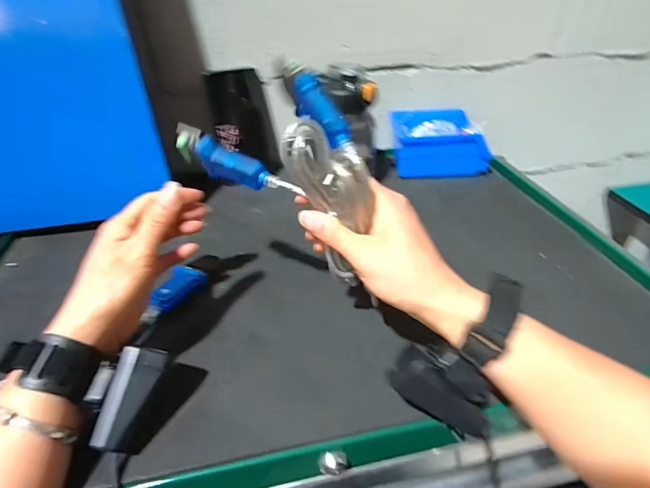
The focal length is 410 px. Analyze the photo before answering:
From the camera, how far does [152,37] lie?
534mm

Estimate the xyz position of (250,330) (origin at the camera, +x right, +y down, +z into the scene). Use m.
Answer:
(-0.070, 0.082, 0.383)

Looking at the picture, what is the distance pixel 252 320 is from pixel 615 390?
288 millimetres

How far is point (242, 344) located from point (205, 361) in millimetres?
35

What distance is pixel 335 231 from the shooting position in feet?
0.969

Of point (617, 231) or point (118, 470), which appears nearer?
point (118, 470)

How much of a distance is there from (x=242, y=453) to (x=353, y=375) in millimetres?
108

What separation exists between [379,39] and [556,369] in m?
0.504

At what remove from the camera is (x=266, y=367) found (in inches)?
14.00

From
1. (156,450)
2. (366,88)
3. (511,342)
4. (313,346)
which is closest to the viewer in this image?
(511,342)

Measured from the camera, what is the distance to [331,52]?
588 mm

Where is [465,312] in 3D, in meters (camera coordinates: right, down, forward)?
(0.094, 0.046, 0.271)

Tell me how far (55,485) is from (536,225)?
1.703 feet

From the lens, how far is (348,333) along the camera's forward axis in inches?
15.13

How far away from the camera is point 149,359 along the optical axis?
29.2 centimetres

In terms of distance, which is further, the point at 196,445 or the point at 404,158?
the point at 404,158

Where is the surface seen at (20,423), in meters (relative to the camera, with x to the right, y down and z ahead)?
(-0.185, 0.109, 0.247)

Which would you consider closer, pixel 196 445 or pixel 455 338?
pixel 455 338

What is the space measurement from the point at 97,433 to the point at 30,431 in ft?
0.125

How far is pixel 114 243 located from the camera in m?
0.298

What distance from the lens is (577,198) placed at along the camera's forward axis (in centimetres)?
82.3

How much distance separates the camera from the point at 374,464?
1.072 ft

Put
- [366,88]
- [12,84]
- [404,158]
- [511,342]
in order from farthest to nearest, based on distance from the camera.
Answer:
1. [12,84]
2. [404,158]
3. [366,88]
4. [511,342]
